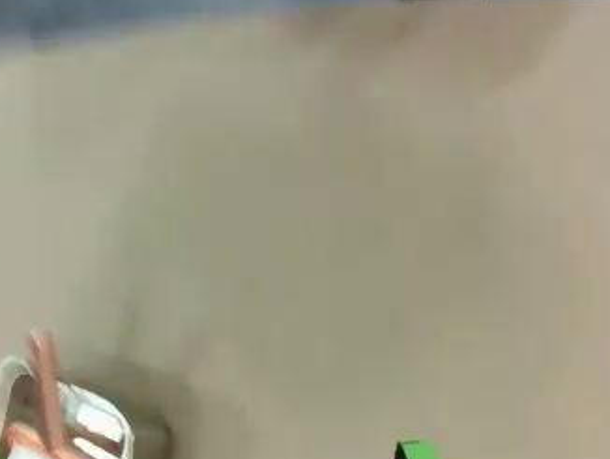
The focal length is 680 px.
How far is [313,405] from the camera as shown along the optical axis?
0.457 m

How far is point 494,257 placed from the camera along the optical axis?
41.6 centimetres

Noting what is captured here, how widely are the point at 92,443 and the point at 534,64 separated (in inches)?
17.95

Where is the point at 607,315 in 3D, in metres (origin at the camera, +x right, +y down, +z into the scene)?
(0.179, 0.047, 0.370)

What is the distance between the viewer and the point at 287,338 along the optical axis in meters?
0.482

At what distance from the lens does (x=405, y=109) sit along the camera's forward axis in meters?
0.473

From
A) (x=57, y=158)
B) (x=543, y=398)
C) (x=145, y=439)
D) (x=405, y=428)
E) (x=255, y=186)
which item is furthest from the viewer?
(x=57, y=158)

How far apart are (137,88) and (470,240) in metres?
0.369

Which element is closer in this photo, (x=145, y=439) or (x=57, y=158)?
(x=145, y=439)

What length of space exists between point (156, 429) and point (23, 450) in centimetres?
14.4

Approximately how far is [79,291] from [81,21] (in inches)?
72.53

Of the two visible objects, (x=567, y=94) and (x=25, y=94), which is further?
(x=25, y=94)

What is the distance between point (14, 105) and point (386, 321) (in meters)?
0.551

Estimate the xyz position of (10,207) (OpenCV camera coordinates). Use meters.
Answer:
(-0.328, -0.029, 0.710)

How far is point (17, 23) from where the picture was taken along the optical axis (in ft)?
8.009

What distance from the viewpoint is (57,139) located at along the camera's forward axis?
27.12 inches

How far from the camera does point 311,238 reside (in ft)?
1.610

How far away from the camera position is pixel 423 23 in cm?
48.1

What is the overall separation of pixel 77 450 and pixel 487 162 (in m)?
0.388

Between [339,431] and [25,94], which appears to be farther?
[25,94]

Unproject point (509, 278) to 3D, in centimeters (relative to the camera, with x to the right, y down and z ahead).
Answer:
(12.8, 2.8, 40.8)

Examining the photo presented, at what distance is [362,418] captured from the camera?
1.429ft

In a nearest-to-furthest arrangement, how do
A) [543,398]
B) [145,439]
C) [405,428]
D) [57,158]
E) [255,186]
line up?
[543,398], [405,428], [145,439], [255,186], [57,158]
